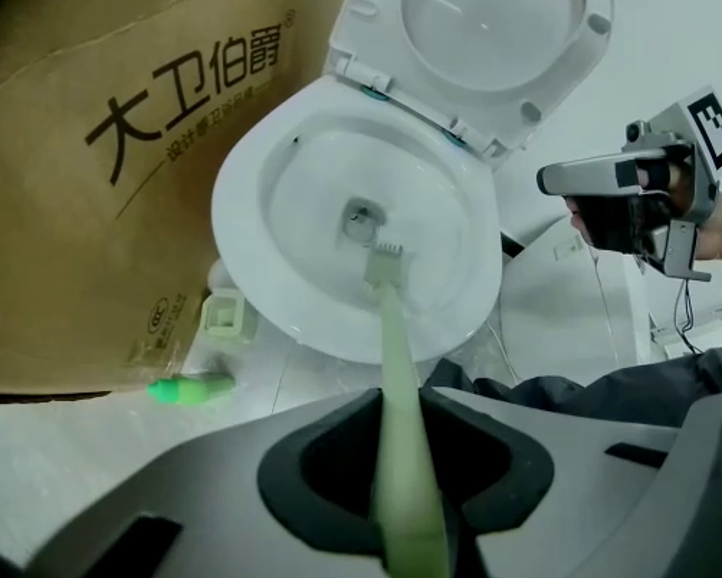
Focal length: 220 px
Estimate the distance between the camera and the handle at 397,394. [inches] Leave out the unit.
4.0

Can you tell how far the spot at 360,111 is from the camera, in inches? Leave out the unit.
11.3

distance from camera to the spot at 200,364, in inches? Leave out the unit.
17.1

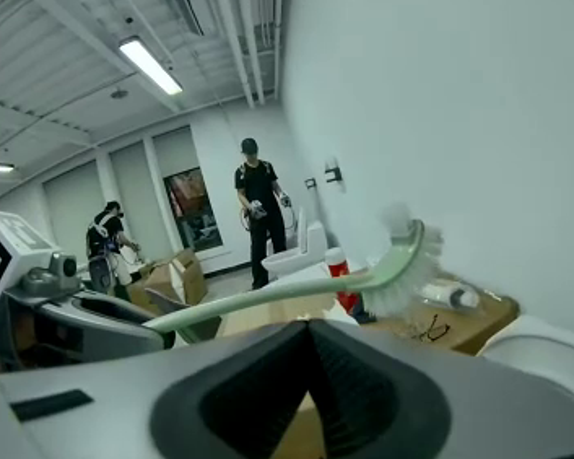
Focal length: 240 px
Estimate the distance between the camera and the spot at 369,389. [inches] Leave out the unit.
2.8

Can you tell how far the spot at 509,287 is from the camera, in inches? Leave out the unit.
17.4

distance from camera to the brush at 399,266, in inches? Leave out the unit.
8.0

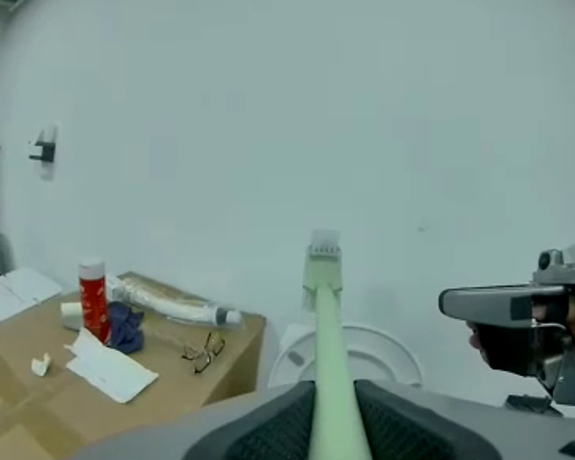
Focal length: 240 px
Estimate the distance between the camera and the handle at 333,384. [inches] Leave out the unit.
3.6

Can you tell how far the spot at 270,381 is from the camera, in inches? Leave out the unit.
18.7

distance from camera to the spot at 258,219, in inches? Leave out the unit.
27.7

